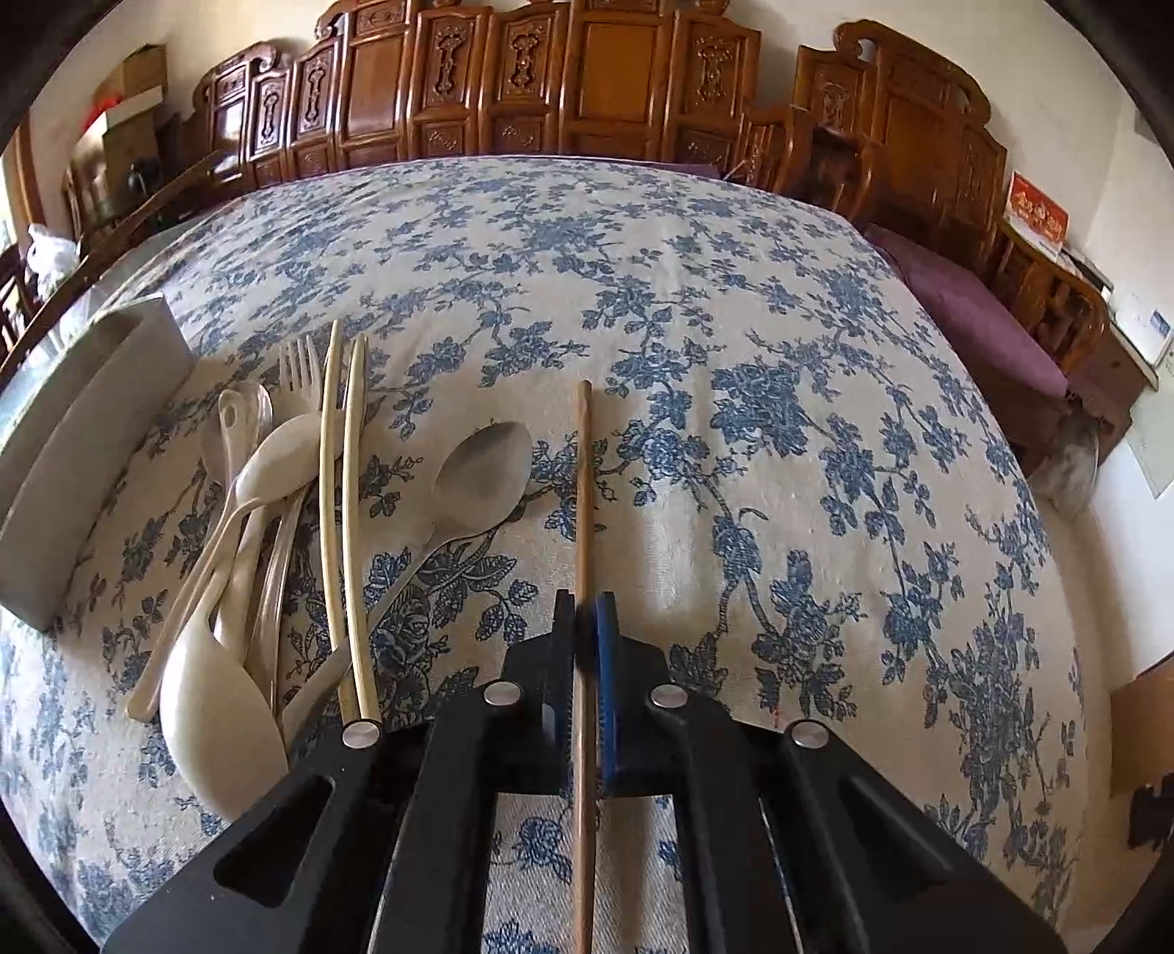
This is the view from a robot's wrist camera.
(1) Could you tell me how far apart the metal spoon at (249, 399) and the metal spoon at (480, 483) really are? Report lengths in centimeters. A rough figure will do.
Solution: approx 12 cm
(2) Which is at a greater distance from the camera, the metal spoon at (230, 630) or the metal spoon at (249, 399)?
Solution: My answer is the metal spoon at (249, 399).
